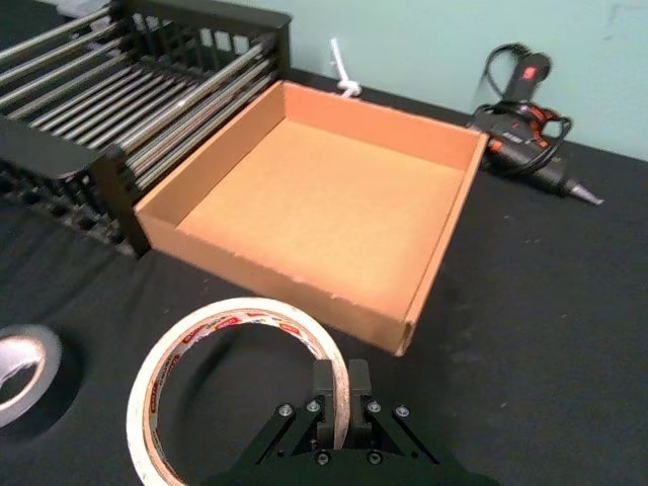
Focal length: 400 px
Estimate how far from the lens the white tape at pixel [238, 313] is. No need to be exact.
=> 19cm.
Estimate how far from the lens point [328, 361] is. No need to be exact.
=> 17cm.
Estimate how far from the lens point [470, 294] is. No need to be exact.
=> 27cm.
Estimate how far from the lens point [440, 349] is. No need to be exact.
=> 24cm.
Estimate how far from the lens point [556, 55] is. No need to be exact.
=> 35cm.
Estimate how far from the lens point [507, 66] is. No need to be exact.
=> 38cm.
